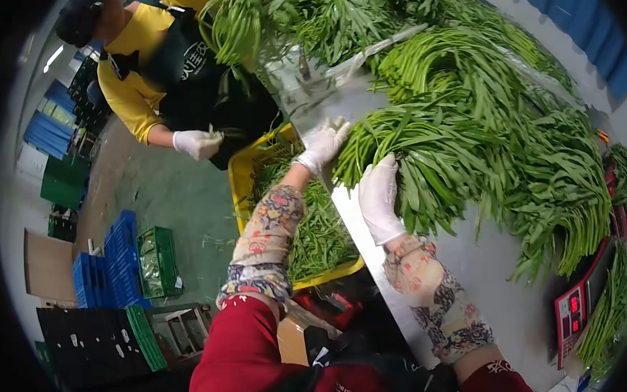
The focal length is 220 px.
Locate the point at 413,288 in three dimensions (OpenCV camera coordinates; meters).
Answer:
(0.142, 0.133, 0.269)

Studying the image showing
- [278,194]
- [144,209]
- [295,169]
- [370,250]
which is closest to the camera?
[278,194]

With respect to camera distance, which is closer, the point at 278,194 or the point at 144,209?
the point at 278,194

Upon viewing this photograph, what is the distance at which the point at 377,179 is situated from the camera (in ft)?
1.091

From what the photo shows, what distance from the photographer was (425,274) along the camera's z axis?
0.260m

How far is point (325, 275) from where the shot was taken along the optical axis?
66.8 centimetres

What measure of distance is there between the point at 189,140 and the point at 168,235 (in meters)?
1.547

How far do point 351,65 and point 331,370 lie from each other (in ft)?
2.198

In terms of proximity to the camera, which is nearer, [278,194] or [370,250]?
[278,194]

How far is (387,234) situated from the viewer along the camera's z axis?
0.303m

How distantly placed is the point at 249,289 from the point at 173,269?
1831 mm

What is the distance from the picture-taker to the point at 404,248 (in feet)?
0.915

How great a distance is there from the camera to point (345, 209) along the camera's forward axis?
47.7 centimetres

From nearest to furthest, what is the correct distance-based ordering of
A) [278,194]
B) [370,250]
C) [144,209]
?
[278,194]
[370,250]
[144,209]

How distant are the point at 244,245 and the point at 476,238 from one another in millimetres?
457

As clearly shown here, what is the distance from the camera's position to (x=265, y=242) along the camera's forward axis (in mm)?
298

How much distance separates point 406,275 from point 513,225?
0.337 metres

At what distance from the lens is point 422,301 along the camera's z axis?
25.4cm

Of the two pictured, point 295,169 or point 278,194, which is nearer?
point 278,194

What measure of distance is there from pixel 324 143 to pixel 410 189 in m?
0.188

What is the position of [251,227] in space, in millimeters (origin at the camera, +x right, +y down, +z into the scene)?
(-92, 46, 311)

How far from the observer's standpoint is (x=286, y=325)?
0.551 metres

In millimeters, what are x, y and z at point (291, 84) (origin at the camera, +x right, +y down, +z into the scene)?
(-72, -344, 613)
